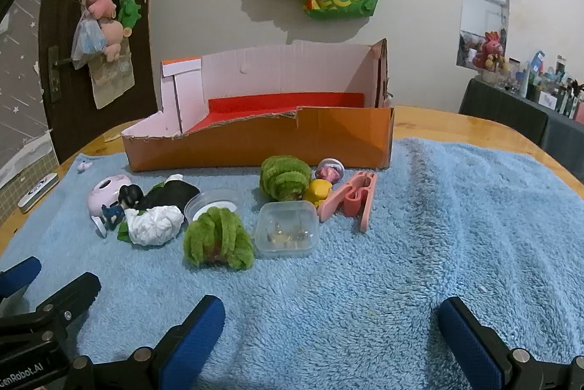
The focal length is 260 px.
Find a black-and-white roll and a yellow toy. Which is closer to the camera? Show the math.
Black-and-white roll: at (157, 213), depth ≈ 13.6 cm
Yellow toy: at (317, 190), depth ≈ 16.1 cm
Compare the depths: 13.6 < 16.1
Closer to the camera: black-and-white roll
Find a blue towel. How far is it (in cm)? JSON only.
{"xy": [458, 230], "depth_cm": 14.9}
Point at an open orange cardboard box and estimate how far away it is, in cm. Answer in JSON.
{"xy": [257, 141], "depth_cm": 19.5}
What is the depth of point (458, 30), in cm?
92.3
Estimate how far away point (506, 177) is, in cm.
22.1
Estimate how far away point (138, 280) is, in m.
0.118
